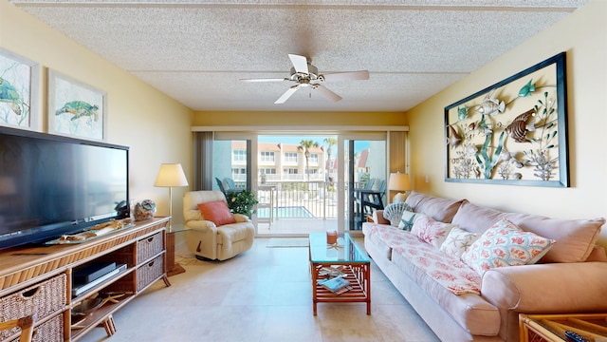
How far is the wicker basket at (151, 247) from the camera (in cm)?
235.0
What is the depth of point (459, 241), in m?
2.119
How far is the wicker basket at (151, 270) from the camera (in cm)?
234.1
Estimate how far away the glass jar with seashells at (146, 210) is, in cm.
255.9
